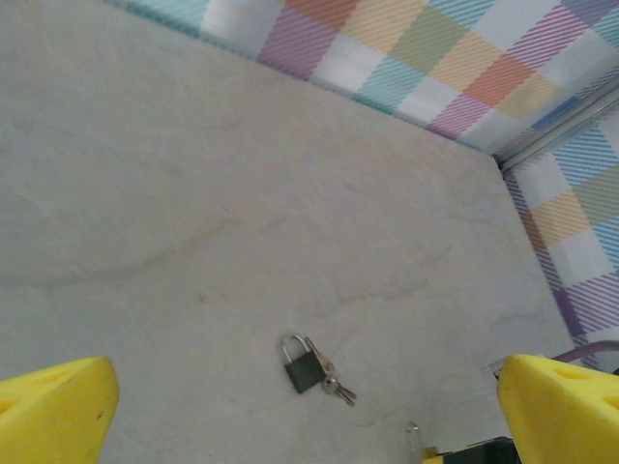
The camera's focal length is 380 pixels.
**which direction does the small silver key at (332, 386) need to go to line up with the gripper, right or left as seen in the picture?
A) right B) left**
B)

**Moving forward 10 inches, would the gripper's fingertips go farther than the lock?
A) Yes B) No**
A)

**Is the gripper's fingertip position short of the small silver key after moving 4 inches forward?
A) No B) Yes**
B)

